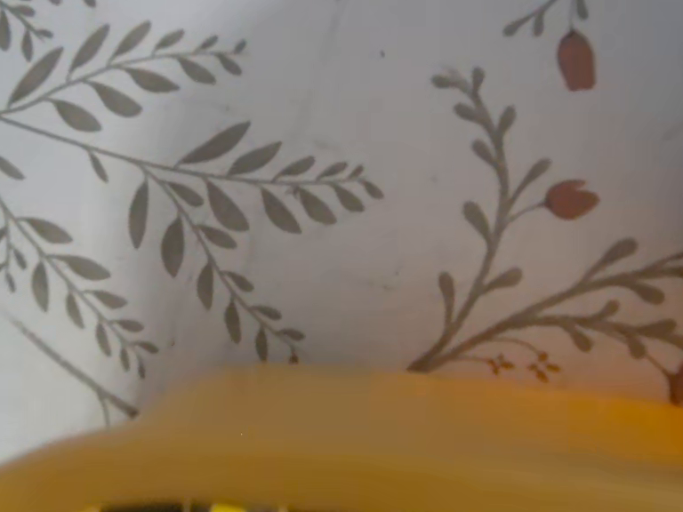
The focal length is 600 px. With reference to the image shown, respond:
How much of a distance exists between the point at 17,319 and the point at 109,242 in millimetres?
25

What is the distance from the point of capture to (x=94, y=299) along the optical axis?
0.386ft

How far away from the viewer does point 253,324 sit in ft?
0.385

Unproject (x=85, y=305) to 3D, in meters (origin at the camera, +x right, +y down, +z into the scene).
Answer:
(-0.052, 0.009, 0.118)

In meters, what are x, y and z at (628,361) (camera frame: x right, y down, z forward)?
(0.052, 0.018, 0.117)

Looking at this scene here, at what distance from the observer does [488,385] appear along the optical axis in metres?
0.116

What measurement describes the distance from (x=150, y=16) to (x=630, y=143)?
9.2cm

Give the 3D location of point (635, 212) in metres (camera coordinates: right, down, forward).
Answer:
(0.052, -0.008, 0.114)

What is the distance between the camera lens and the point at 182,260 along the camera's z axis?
0.382ft

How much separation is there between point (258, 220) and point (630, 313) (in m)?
0.070

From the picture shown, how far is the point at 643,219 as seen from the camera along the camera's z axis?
114 millimetres

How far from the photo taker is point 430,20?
11.0cm

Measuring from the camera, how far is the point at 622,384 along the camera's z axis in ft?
0.385

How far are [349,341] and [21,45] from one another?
0.085m

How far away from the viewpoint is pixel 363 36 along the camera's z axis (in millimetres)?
111

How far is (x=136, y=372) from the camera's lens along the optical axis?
0.391 feet

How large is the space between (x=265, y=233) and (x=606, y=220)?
63 mm

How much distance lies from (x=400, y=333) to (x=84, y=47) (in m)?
0.081
